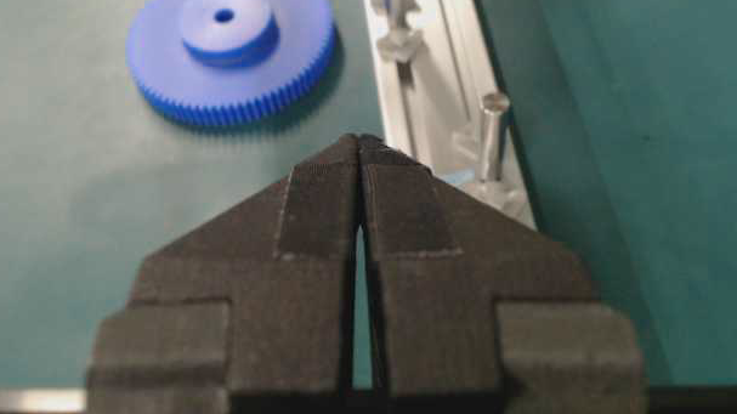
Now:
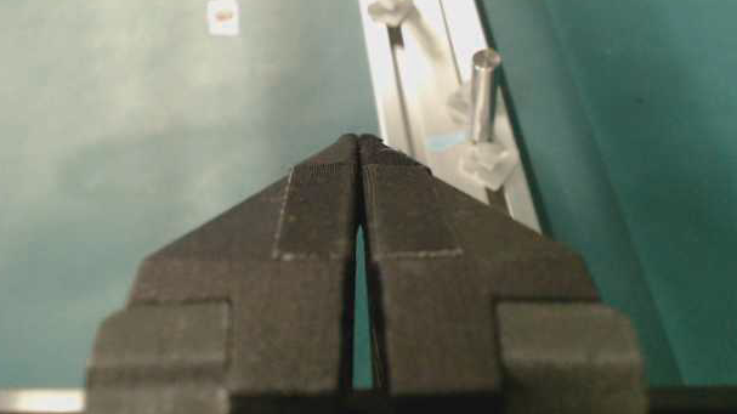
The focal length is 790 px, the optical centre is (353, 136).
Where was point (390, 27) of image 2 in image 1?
[399, 63]
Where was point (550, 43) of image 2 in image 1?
[558, 80]
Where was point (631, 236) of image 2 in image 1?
[638, 277]
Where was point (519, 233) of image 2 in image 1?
on the gripper
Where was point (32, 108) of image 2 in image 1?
[43, 137]
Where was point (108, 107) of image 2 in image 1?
[119, 137]
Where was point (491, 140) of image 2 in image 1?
[499, 179]
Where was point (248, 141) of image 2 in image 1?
[257, 174]
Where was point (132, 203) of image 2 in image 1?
[142, 234]
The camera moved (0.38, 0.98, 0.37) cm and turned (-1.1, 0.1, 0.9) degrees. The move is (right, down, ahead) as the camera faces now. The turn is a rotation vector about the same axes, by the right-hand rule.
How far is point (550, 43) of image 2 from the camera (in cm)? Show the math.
In image 1: (558, 80)
Lens distortion: small
Corrected for the turn = (558, 80) rotated by (1.1, -0.1, -0.9) degrees = (556, 62)
Shift in y = 62 - 43 = 19 px
Pixels from centre = 62 - 136 = -74 px
Depth = (focal length × move down - pixels from centre × move ahead) / shift = (790 × 0.98 - (-74) × 0.37) / 19 = (774.2 - (-27.38)) / 19 = 801.58 / 19 = 42.2 cm
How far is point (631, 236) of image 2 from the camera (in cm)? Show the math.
In image 1: (638, 277)
Lens distortion: small
Corrected for the turn = (638, 277) rotated by (1.1, -0.1, -0.9) degrees = (638, 257)
Shift in y = 257 - 236 = 21 px
Pixels from centre = 257 - 136 = 121 px
Depth = (focal length × move down - pixels from centre × move ahead) / shift = (790 × 0.98 - 121 × 0.37) / 21 = (774.2 - 44.77) / 21 = 729.43 / 21 = 34.7 cm
